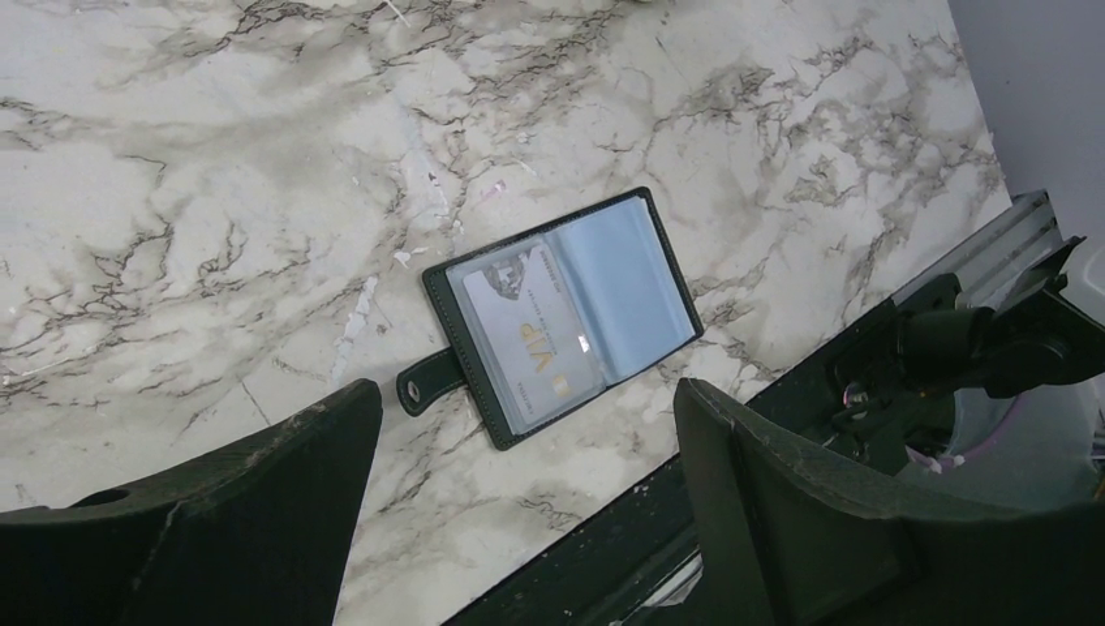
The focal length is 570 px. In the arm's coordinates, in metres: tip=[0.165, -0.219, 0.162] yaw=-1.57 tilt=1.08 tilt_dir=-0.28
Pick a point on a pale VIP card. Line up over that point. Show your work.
Pale VIP card: pixel (519, 296)
Spot straight below the gripper: (409, 394)
Offset right in the picture: about 0.057 m
Offset up in the picture: about 0.053 m
Picture right, in the arm's axes = (cos(yaw), sin(yaw)) = (cos(-1.57), sin(-1.57)) = (0.001, -1.000)
Picture up, in the arm's axes = (-sin(yaw), cos(yaw)) = (1.000, 0.001)
Move = offset right * picture right + offset up * picture up = 0.057 * (0.001, -1.000) + 0.053 * (1.000, 0.001) = (0.053, -0.057) m
Target = tip + move = (0.165, -0.219) + (0.053, -0.057) = (0.218, -0.276) m
Length of the move = sqrt(0.053^2 + (-0.057)^2) = 0.078 m
Lined up before the move (within 0.02 m)? 0.078 >= 0.02, so no
